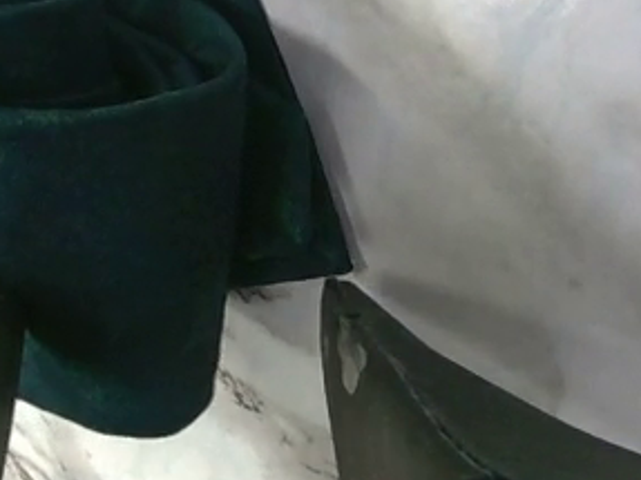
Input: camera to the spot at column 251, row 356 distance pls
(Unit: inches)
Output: 7.2 in.
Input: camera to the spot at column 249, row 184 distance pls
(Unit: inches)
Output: 6.2 in.
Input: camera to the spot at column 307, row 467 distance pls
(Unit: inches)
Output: 7.4 in.
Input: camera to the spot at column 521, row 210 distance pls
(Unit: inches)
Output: 5.5 in.
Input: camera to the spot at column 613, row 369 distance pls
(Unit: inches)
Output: 5.6 in.
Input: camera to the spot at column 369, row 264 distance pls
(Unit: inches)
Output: 6.2 in.
